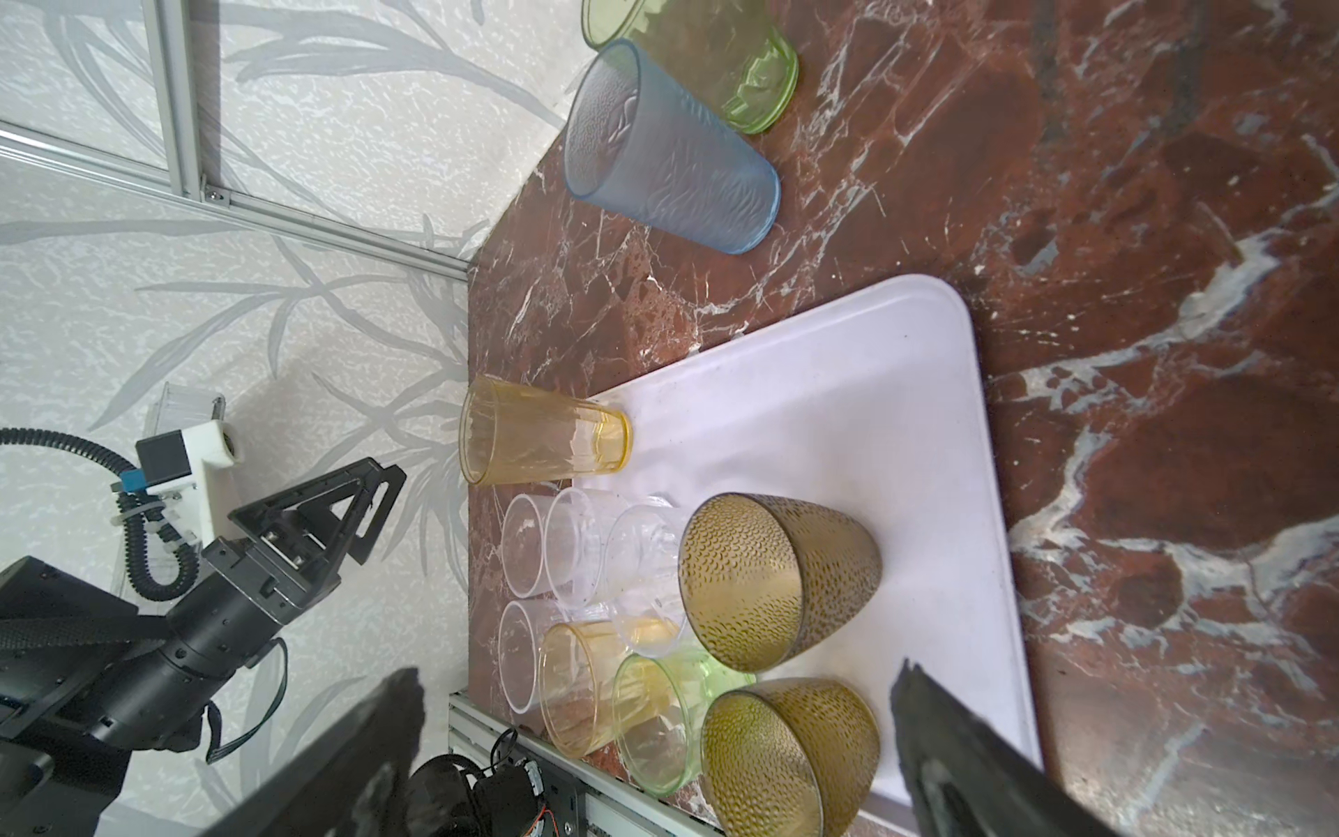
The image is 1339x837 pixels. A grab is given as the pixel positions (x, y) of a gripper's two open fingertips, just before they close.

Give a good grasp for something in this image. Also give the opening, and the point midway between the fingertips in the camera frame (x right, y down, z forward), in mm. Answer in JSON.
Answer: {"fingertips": [[750, 483], [792, 674]], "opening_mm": 90, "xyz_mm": [61, 73, 244]}

